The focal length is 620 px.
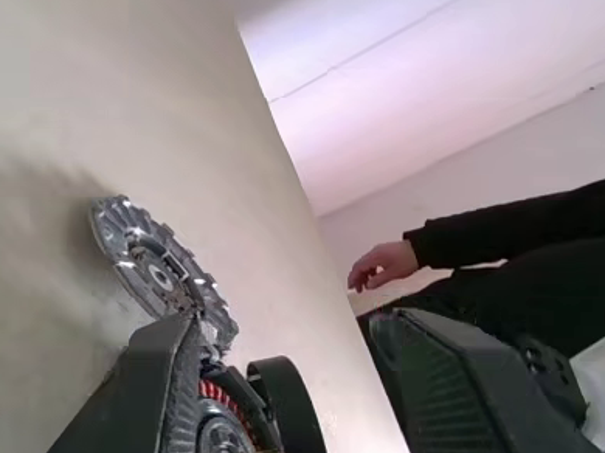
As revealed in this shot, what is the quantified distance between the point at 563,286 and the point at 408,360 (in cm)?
92.2

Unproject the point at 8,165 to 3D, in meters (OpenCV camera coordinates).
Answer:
(-0.115, -0.024, 0.230)

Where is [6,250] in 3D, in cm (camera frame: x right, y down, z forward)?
(-10.5, 0.8, 20.6)

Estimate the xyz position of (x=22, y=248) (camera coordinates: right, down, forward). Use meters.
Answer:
(-0.103, 0.008, 0.215)

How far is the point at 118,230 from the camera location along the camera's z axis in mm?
260

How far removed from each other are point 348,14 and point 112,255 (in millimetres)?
923

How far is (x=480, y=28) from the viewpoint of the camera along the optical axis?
3.796 feet

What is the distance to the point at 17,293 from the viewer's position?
20.1cm

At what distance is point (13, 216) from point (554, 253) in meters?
0.91

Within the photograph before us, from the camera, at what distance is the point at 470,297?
0.98m

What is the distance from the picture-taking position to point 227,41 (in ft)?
2.39

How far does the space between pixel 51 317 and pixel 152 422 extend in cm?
16.4

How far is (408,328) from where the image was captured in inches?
3.98

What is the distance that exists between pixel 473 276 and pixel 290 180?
0.42m

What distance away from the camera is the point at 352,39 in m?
1.12

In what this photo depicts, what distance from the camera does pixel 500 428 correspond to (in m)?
0.07

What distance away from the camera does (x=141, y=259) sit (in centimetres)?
26.7
